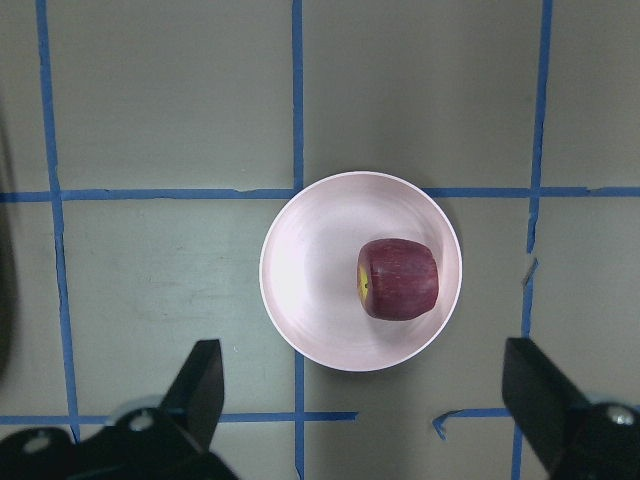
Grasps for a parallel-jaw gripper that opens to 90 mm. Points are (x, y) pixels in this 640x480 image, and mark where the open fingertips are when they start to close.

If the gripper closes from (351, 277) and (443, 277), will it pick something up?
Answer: Yes

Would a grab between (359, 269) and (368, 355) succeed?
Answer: No

